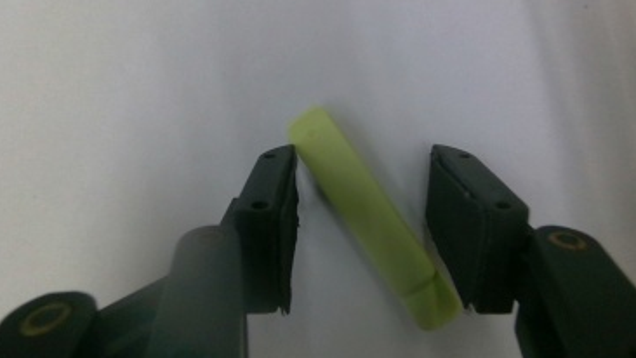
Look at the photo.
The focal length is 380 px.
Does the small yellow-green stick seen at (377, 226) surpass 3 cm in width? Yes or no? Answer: no
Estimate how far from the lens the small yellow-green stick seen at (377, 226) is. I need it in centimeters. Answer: 10.3 cm
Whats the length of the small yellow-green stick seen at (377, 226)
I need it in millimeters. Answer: 69 mm
